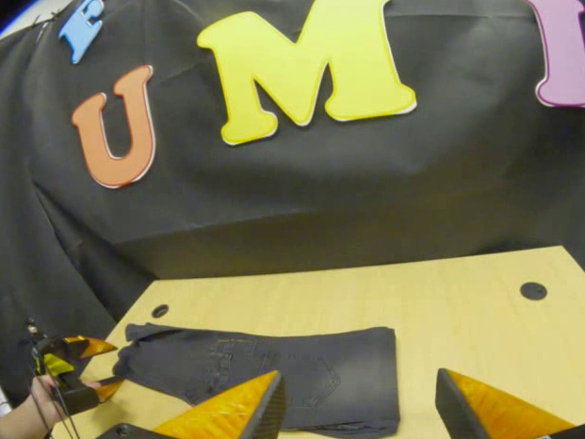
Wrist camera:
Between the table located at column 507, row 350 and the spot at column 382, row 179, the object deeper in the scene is the spot at column 382, row 179.
